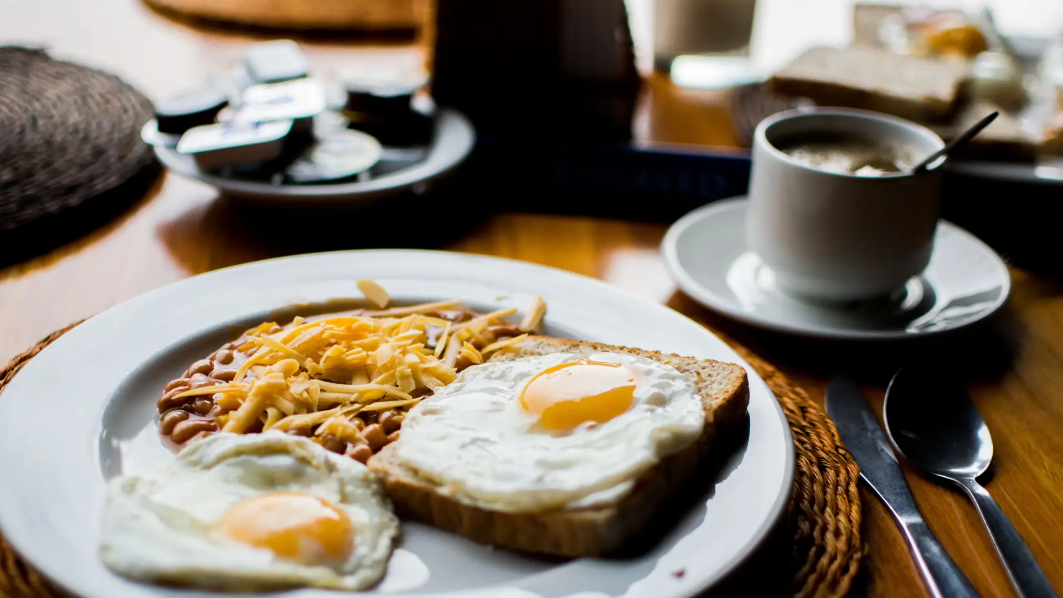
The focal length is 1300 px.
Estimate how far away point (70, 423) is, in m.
0.429
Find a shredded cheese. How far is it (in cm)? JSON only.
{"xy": [354, 366], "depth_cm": 46.5}
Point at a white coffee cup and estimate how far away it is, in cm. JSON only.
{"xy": [840, 207], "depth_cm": 51.6}
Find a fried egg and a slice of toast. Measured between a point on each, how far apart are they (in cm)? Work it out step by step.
Fried egg: pixel (551, 430), depth ≈ 42.6 cm
Slice of toast: pixel (595, 518), depth ≈ 39.1 cm
Offset in the image plane ≈ 2.6 cm
Depth offset = 42.6 − 39.1 = 3.5 cm
Straight-line distance = √(offset in the image plane² + depth offset²) = √(2.6² + 3.5²) = 4.4 cm
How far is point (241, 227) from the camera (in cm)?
61.2
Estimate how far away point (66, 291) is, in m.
0.545
